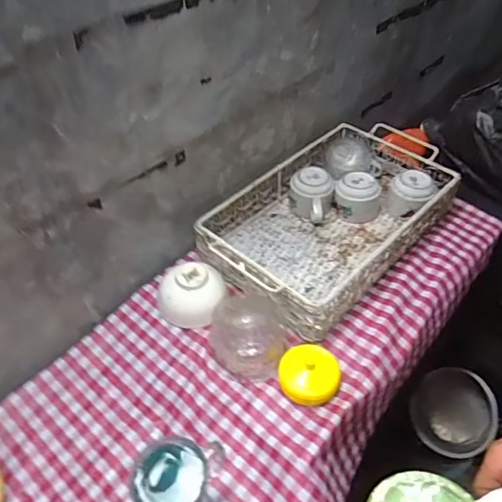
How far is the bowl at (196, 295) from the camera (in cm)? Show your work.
Endpoints: (157, 292), (226, 292)
Physical span ≈ 10.5 cm
Span in the image = 226 − 157 = 69 px
Focal length ≈ 470 px
Depth = focal length × physical span ÷ span in the image = 470 × 10.5 ÷ 69 = 71.5 cm
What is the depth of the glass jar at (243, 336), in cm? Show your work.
Endpoints: (248, 290), (248, 382)
Physical span ≈ 12.8 cm
Span in the image = 382 − 290 = 92 px
Depth = focal length × physical span ÷ span in the image = 470 × 12.8 ÷ 92 = 65.4 cm
